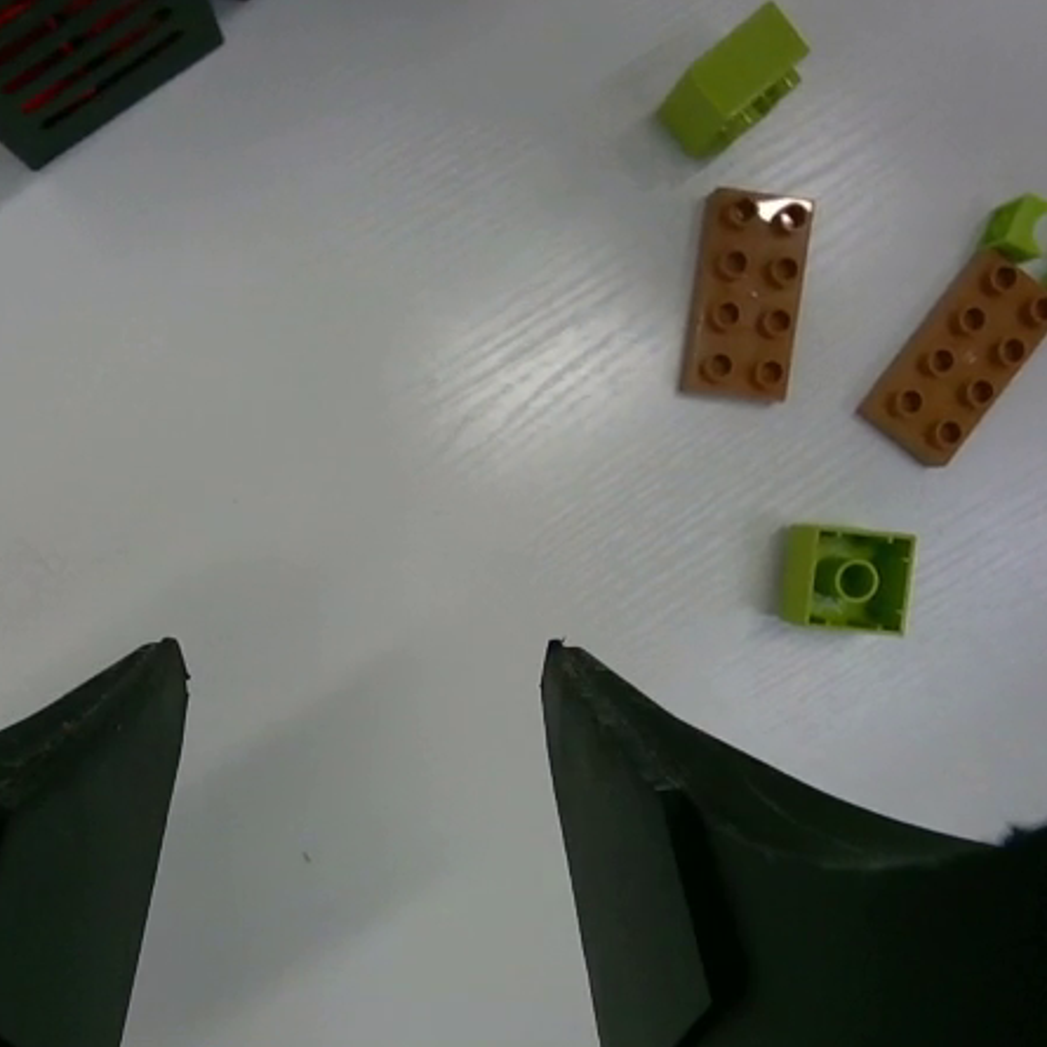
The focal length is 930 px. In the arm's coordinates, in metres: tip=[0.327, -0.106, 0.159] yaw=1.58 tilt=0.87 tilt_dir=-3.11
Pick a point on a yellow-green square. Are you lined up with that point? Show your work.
Yellow-green square: pixel (848, 577)
Going straight down, the gripper lands at: (390, 607)
Gap right in the picture ≈ 0.146 m
Gap up in the picture ≈ 0.010 m
Picture right, in the arm's axes = (cos(yaw), sin(yaw)) = (cos(1.58), sin(1.58)) = (-0.009, 1.000)
Picture up, in the arm's axes = (-sin(yaw), cos(yaw)) = (-1.000, -0.009)
Move = gap right * picture right + gap up * picture up = 0.146 * (-0.009, 1.000) + 0.010 * (-1.000, -0.009) = (-0.011, 0.146) m
Target = tip + move = (0.327, -0.106) + (-0.011, 0.146) = (0.316, 0.040) m
Length of the move = sqrt((-0.011)^2 + 0.146^2) = 0.146 m
Lined up (within 0.02 m)? 0.146 >= 0.02, so no
